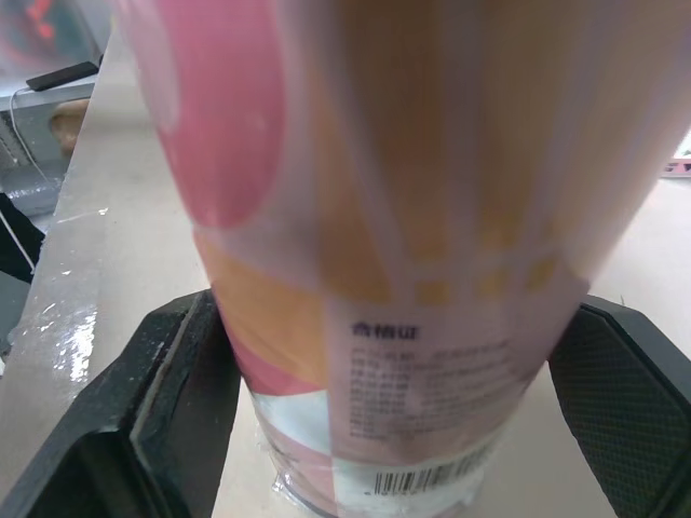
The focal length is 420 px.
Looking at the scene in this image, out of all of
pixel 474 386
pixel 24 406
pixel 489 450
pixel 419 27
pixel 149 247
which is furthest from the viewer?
pixel 149 247

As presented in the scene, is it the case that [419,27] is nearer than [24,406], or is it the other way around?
[419,27]

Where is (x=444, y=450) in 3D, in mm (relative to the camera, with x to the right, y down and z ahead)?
(15, 30, 66)

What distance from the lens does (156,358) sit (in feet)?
0.205

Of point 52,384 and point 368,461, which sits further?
point 52,384

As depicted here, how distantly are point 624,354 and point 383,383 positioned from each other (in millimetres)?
41

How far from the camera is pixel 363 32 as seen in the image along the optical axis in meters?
0.035

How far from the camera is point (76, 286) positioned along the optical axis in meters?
0.158

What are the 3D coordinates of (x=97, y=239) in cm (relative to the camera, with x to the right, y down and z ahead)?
(-10.6, -0.9, 17.7)

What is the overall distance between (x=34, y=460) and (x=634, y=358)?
86 mm

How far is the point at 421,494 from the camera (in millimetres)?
75

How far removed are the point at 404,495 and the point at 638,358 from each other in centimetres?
4.5

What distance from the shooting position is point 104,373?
0.061m

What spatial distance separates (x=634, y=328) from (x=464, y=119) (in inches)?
2.15

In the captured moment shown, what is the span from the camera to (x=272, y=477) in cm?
10.1

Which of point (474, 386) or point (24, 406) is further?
point (24, 406)

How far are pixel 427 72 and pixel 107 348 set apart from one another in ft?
0.463

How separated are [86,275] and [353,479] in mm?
140

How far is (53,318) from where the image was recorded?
0.146 meters

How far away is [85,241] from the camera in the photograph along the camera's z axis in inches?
6.93

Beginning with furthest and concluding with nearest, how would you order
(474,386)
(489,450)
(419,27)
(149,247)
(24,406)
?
(149,247)
(24,406)
(489,450)
(474,386)
(419,27)

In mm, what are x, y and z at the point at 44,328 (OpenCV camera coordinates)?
(-105, 24, 144)

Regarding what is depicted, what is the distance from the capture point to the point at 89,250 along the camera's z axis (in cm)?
17.2
